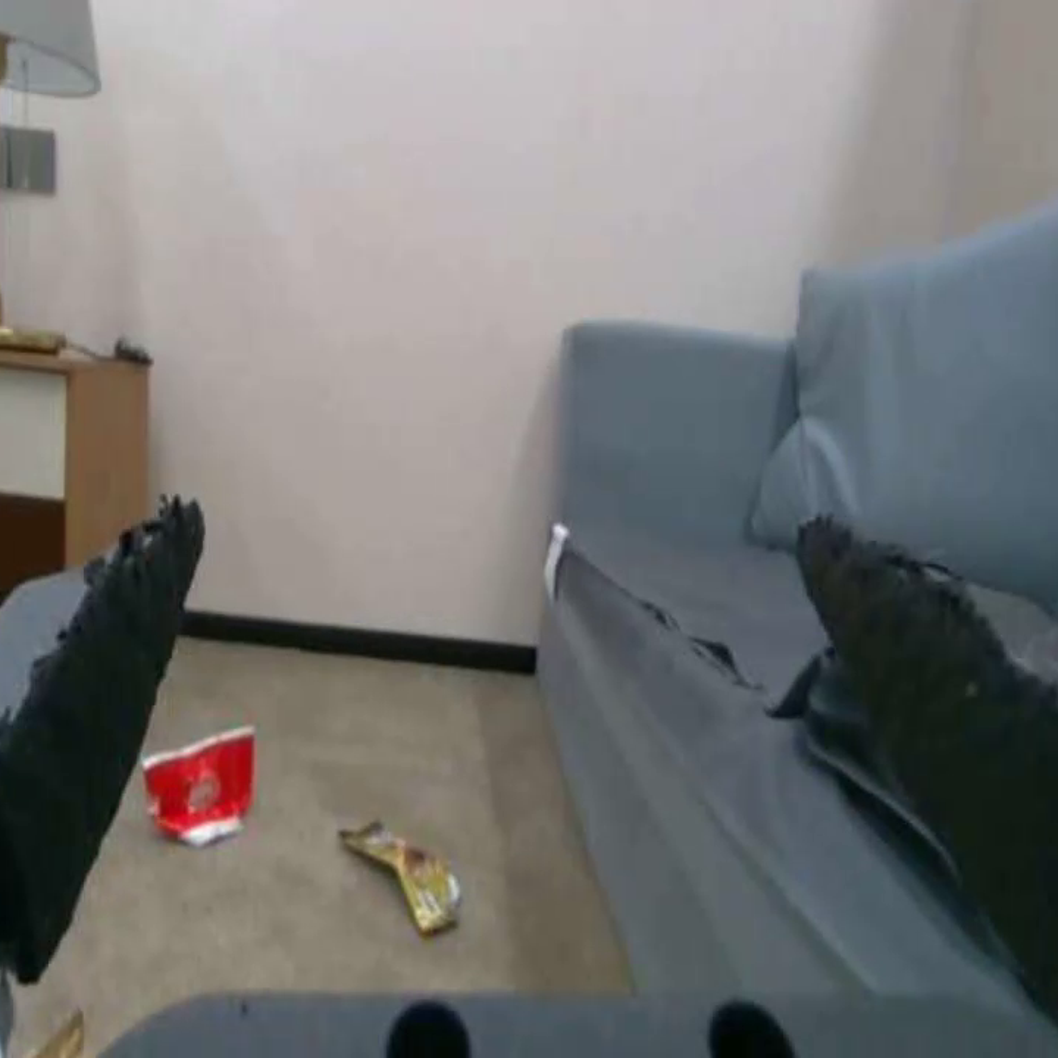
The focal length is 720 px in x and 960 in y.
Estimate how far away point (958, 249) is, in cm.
107.8
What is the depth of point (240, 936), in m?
0.795
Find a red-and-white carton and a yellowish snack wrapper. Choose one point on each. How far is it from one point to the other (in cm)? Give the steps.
Red-and-white carton: pixel (203, 785), depth ≈ 94.8 cm
Yellowish snack wrapper: pixel (406, 873), depth ≈ 88.3 cm
Gap in the image plane ≈ 28.0 cm
Depth gap = 94.8 − 88.3 = 6.5 cm
Total distance = √(gap in the image plane² + depth gap²) = √(28.0² + 6.5²) = 28.7 cm
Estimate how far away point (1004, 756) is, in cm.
8.1
